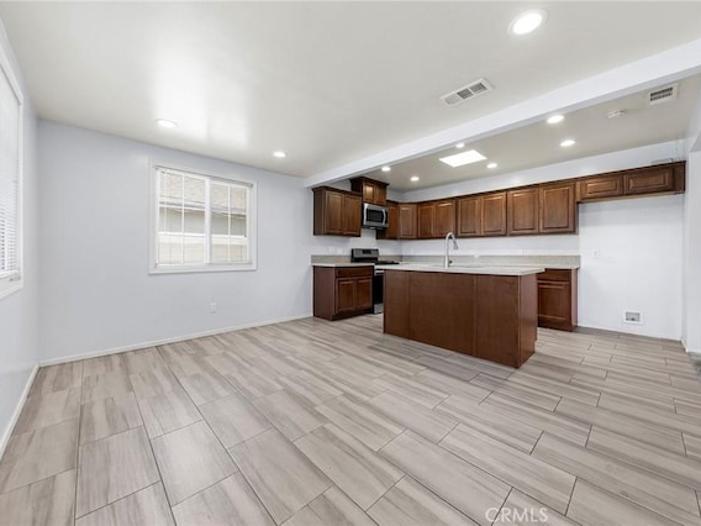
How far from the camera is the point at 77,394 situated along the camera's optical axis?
7.79 ft

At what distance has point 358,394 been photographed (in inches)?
91.7

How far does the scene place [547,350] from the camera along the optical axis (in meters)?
3.36

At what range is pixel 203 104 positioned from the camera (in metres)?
2.69

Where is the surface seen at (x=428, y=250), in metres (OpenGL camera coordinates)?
(1.74, 0.29, -6.47)

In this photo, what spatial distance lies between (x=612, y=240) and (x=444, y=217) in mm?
2553

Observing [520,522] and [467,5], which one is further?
[467,5]

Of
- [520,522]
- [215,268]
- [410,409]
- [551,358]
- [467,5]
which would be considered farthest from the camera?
[215,268]

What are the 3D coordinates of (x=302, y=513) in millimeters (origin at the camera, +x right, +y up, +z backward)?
(-203, -1079, -1268)

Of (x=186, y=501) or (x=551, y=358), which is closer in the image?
(x=186, y=501)

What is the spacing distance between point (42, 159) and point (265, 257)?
2633mm

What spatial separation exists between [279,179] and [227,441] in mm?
3962

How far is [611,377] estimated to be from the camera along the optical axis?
8.61ft

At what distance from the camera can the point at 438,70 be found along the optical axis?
7.24ft

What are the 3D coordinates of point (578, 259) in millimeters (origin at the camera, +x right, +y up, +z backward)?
(3473, 49, -4440)

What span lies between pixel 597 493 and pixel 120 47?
373 centimetres

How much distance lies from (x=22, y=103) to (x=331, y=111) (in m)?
2.43

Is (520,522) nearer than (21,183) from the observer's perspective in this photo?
Yes

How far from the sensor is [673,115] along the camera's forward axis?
2.92 metres

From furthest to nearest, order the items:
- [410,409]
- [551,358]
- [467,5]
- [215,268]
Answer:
[215,268] > [551,358] > [410,409] > [467,5]

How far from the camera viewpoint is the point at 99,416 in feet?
6.74

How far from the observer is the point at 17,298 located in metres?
2.17

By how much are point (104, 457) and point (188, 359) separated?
1.53 m
